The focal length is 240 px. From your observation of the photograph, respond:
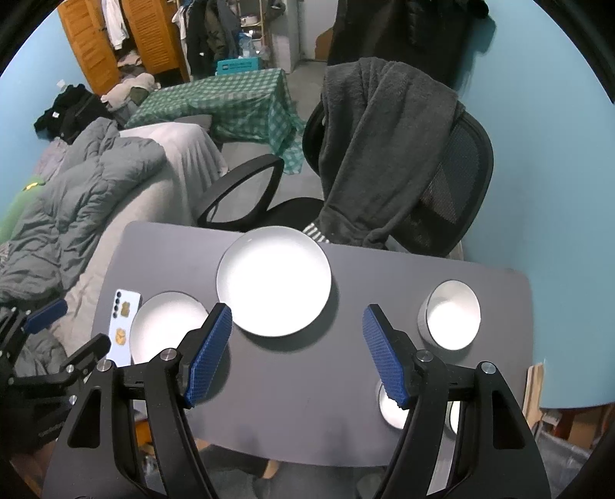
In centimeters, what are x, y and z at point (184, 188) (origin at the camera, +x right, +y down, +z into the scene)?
(-49.8, -26.6, 93.5)

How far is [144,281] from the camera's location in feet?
1.223

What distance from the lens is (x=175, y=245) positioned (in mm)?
403

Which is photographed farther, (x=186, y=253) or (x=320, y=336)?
(x=186, y=253)

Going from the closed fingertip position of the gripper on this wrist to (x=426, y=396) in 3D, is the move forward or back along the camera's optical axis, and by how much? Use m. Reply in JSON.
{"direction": "back", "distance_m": 0.073}

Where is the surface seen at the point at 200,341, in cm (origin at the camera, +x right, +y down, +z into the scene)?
(-4.0, 3.8, 8.6)

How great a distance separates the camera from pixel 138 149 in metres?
0.720

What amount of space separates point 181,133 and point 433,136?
103.5 centimetres

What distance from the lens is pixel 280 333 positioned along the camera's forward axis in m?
0.308

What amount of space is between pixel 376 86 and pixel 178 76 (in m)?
2.079

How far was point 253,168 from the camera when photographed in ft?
1.818

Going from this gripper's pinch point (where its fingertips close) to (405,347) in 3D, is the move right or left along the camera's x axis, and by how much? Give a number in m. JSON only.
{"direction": "right", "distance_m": 0.041}

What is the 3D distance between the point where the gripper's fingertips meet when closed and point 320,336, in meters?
0.226

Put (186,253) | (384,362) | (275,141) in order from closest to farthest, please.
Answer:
1. (384,362)
2. (186,253)
3. (275,141)

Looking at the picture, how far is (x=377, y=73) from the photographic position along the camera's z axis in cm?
33.5

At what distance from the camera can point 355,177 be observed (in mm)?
511

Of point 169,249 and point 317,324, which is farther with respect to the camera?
point 169,249

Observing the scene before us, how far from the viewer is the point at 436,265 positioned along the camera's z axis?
36.9cm

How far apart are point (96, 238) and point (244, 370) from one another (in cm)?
81.4

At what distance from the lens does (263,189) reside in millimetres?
1273

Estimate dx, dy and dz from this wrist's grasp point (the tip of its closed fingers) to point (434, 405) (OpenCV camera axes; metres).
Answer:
(0.040, 0.011, -0.078)

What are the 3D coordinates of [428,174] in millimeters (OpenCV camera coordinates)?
(245, -142, 386)

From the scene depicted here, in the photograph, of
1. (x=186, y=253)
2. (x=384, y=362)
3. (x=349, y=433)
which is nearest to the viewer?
(x=384, y=362)

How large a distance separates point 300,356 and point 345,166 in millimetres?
405

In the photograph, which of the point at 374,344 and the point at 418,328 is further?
the point at 418,328

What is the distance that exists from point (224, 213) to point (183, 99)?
2.864ft

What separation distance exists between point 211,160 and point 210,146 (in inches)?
3.53
